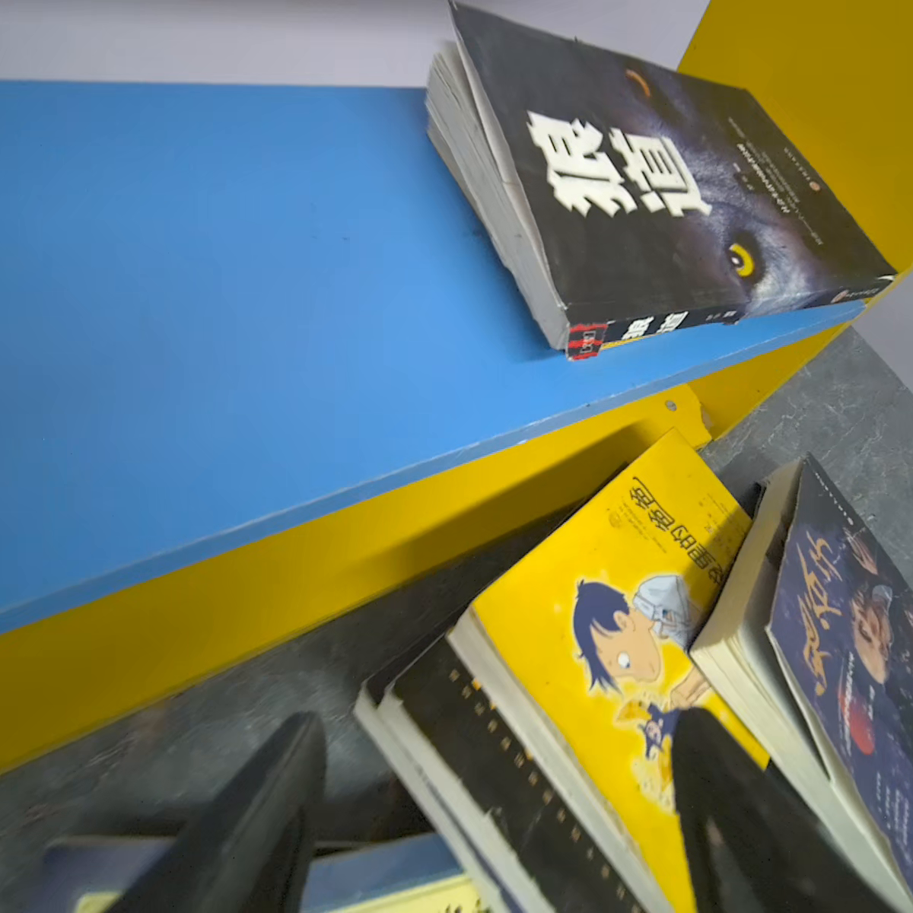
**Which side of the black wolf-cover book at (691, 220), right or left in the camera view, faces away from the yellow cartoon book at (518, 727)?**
right

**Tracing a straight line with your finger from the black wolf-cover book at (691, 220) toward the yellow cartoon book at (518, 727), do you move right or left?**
left

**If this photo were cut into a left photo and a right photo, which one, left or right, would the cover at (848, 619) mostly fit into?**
right

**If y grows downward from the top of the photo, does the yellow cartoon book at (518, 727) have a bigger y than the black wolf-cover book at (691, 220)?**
yes

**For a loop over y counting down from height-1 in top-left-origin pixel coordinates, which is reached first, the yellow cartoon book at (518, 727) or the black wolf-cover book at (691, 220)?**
the yellow cartoon book

